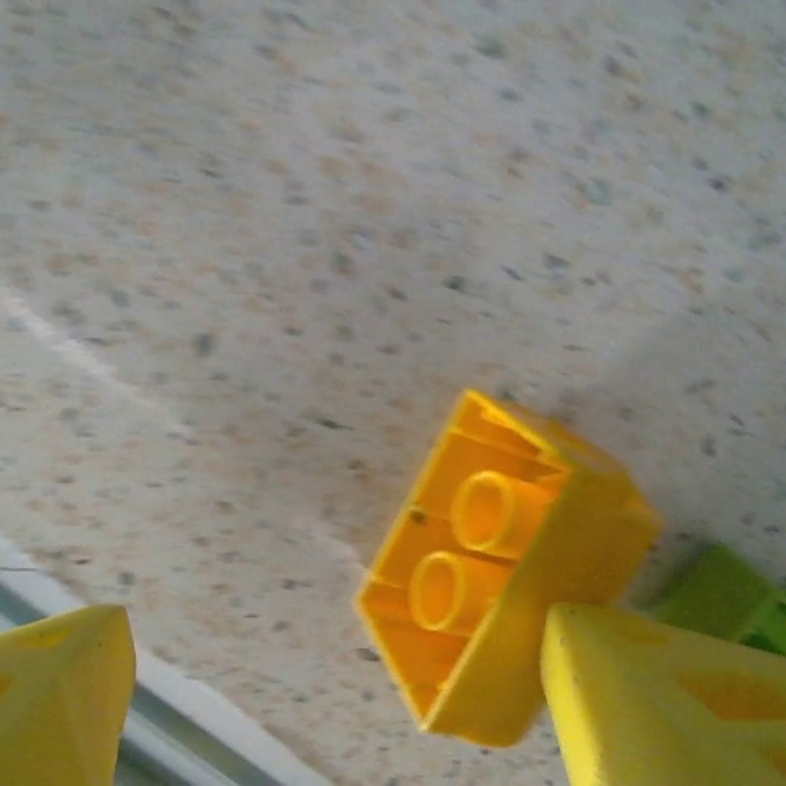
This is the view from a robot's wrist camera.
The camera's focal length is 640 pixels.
1. fingertips to the green lego seen at <750, 606>, forward component along the gripper's axis only? Tell me briefly.
The green lego seen at <750, 606>: 0.5 inches.
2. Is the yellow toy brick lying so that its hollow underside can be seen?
Yes, its underside is visible.
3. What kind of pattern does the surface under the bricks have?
It is a pale surface speckled with small grey and tan flecks.
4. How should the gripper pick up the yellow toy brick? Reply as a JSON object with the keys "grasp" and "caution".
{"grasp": "close the fingers on two opposite outer walls of the brick", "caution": "the right finger is already very near the brick, so line up both fingers around it before closing"}
